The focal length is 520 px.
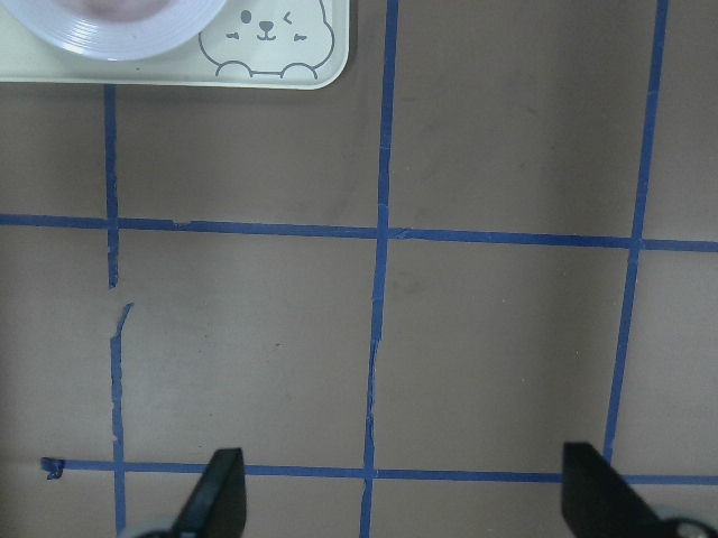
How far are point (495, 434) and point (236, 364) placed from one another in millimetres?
261

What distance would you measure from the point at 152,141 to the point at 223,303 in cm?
15.7

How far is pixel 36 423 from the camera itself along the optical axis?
1.626 ft

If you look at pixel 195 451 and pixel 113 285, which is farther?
pixel 195 451

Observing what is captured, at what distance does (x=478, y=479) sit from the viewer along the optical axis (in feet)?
1.71

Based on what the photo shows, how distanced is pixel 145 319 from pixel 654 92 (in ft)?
1.66

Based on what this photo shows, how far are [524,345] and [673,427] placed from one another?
17.7 centimetres

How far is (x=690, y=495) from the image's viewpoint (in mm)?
529

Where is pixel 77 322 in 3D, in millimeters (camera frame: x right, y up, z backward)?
(-261, -49, -479)

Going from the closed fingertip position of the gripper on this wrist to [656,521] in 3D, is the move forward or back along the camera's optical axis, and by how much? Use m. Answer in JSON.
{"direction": "back", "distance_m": 0.049}

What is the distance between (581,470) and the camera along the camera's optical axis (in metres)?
0.13

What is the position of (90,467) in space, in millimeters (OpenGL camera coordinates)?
(-263, -194, -506)

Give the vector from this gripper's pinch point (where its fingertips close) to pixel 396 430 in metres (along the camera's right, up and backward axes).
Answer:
(0.023, -0.101, -0.351)

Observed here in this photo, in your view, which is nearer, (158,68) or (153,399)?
(158,68)

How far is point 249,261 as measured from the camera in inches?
18.85

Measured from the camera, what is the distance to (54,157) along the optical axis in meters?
0.46

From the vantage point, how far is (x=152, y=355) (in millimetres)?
487

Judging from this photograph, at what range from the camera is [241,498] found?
0.14 meters

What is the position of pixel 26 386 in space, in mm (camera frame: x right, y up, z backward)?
(-315, -110, -489)

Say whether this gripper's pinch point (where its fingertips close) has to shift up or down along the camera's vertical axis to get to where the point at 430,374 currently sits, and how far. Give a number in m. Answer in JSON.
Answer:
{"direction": "down", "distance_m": 0.044}

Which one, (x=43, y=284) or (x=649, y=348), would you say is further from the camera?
(x=649, y=348)

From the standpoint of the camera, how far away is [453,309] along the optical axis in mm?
493

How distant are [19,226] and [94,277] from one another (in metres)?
0.08

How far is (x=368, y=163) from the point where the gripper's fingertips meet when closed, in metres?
0.34

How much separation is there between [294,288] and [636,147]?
337mm
